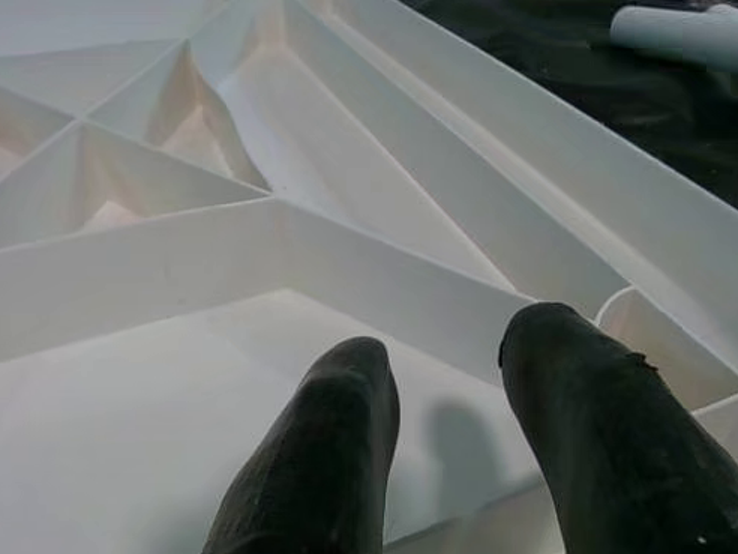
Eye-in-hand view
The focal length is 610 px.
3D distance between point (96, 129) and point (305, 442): 18.5 cm
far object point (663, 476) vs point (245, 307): Point (245, 307)
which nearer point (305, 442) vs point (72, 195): Point (305, 442)
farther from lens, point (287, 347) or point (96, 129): Point (96, 129)
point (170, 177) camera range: 20.5 cm
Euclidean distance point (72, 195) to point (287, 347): 10.4 cm
